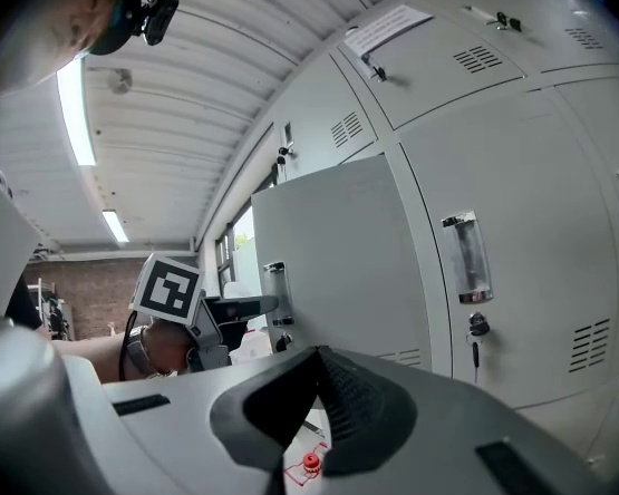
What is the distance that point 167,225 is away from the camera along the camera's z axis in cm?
296.0

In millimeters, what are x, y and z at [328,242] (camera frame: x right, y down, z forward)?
(28, -8, 251)

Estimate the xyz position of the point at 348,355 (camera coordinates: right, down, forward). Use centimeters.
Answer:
(2.4, 6.7, 9.0)

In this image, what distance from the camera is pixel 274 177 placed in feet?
6.012

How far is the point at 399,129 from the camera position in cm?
23.1

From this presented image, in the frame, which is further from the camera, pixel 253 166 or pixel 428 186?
pixel 253 166

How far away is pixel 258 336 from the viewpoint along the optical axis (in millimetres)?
1263

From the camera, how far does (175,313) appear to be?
5.66 inches

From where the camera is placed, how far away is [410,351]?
0.193 metres

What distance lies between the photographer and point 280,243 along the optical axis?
0.282m

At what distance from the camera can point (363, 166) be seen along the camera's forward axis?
0.850 feet

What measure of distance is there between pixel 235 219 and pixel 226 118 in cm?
169.2

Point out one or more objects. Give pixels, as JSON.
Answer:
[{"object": "top locker", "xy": [443, 59]}, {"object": "white sheet", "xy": [394, 21]}]

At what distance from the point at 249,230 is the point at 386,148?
2.479 meters

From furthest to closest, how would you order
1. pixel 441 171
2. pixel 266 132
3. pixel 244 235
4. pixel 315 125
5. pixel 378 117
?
1. pixel 244 235
2. pixel 266 132
3. pixel 315 125
4. pixel 378 117
5. pixel 441 171

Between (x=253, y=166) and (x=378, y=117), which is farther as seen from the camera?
(x=253, y=166)

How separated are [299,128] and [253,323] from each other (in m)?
1.434

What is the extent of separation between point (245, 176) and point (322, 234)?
205.5 centimetres
